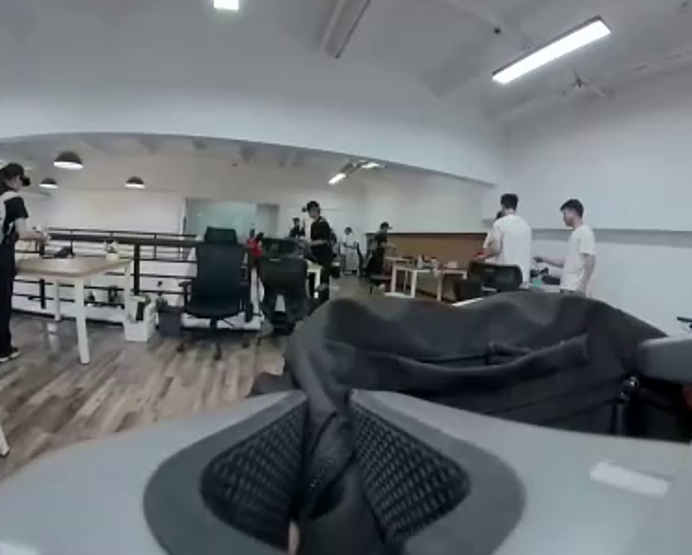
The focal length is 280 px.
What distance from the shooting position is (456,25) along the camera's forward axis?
2.28m

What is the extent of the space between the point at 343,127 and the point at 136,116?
246.0 cm

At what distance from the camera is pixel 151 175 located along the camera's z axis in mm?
4143

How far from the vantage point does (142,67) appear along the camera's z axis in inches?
88.40

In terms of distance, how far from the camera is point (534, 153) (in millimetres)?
3481

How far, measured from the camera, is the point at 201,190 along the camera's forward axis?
177.47 inches

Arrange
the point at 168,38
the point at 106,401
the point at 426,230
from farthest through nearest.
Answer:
1. the point at 426,230
2. the point at 168,38
3. the point at 106,401

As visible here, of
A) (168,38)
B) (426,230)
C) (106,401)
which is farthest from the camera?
(426,230)

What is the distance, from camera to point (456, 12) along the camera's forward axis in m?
2.10

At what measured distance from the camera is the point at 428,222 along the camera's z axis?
577.1 cm

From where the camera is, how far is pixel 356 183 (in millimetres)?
5399

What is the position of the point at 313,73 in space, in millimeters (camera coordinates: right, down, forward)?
(-378, -2509, 2928)

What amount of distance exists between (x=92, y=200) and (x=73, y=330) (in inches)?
120.36

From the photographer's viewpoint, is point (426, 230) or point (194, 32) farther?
point (426, 230)

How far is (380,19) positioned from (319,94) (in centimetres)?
113.0

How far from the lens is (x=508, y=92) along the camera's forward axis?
10.601ft

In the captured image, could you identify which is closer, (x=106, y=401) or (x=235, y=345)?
(x=106, y=401)

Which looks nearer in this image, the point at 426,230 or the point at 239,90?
the point at 239,90

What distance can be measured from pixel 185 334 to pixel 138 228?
112.73 inches

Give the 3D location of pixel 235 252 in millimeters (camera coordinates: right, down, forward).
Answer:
(-1156, -256, 2783)

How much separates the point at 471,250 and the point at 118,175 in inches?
258.17

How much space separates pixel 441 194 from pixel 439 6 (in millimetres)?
3610

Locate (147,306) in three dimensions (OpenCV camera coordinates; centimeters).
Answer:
(-200.7, 32.3, 247.4)
